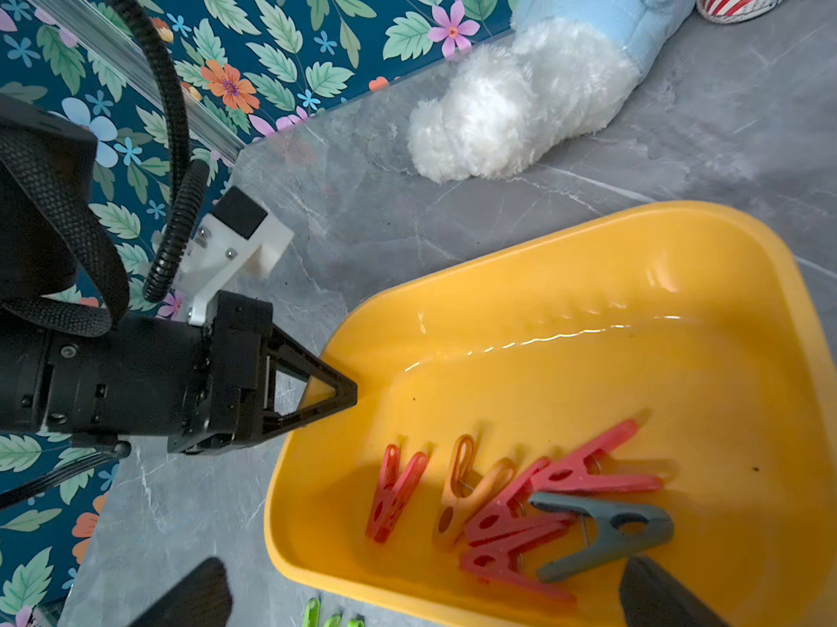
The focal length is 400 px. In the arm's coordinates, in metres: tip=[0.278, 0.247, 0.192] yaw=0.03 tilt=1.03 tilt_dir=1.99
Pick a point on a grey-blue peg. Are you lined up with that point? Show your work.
Grey-blue peg: at (607, 529)
Spot straight below the gripper: (572, 572)
Gap right in the image ≈ 0.022 m
Gap up in the image ≈ 0.018 m
Image right, in the arm's axes = (cos(yaw), sin(yaw)) = (cos(0.03), sin(0.03)) = (1.000, 0.030)
Image up, in the arm's axes = (-sin(yaw), cos(yaw)) = (-0.030, 1.000)
Move = gap right × image right + gap up × image up = 0.022 × (1.000, 0.030) + 0.018 × (-0.030, 1.000) = (0.021, 0.019) m
Goal = tip + move = (0.278, 0.247) + (0.021, 0.019) = (0.299, 0.266) m
Distance to move = √(0.021² + 0.019²) = 0.028 m
Lined up (within 0.02 m)? 0.028 ≥ 0.02, so no
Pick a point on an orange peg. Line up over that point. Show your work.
Orange peg: at (463, 490)
Spot straight below the gripper: (572, 572)
Gap right in the image ≈ -0.064 m
Gap up in the image ≈ 0.044 m
Image right, in the arm's axes = (cos(yaw), sin(yaw)) = (cos(0.03), sin(0.03)) = (1.000, 0.030)
Image up, in the arm's axes = (-sin(yaw), cos(yaw)) = (-0.030, 1.000)
Move = gap right × image right + gap up × image up = -0.064 × (1.000, 0.030) + 0.044 × (-0.030, 1.000) = (-0.065, 0.042) m
Goal = tip + move = (0.278, 0.247) + (-0.065, 0.042) = (0.213, 0.289) m
Distance to move = √((-0.065)² + 0.042²) = 0.077 m
Lined up to begin with (within 0.02 m)? 0.077 ≥ 0.02, so no
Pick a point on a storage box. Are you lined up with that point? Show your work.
Storage box: at (599, 386)
Spot straight below the gripper: (572, 572)
Gap right in the image ≈ 0.030 m
Gap up in the image ≈ 0.093 m
Image right, in the arm's axes = (cos(yaw), sin(yaw)) = (cos(0.03), sin(0.03)) = (1.000, 0.030)
Image up, in the arm's axes = (-sin(yaw), cos(yaw)) = (-0.030, 1.000)
Move = gap right × image right + gap up × image up = 0.030 × (1.000, 0.030) + 0.093 × (-0.030, 1.000) = (0.027, 0.094) m
Goal = tip + move = (0.278, 0.247) + (0.027, 0.094) = (0.305, 0.341) m
Distance to move = √(0.027² + 0.094²) = 0.098 m
Lined up (within 0.02 m)? 0.098 ≥ 0.02, so no
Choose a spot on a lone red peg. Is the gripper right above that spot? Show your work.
Lone red peg: at (392, 497)
Spot straight below the gripper: (572, 572)
Gap right in the image ≈ -0.114 m
Gap up in the image ≈ 0.041 m
Image right, in the arm's axes = (cos(yaw), sin(yaw)) = (cos(0.03), sin(0.03)) = (1.000, 0.030)
Image up, in the arm's axes = (-sin(yaw), cos(yaw)) = (-0.030, 1.000)
Move = gap right × image right + gap up × image up = -0.114 × (1.000, 0.030) + 0.041 × (-0.030, 1.000) = (-0.115, 0.038) m
Goal = tip + move = (0.278, 0.247) + (-0.115, 0.038) = (0.163, 0.285) m
Distance to move = √((-0.115)² + 0.038²) = 0.121 m
Lined up (within 0.02 m)? 0.121 ≥ 0.02, so no
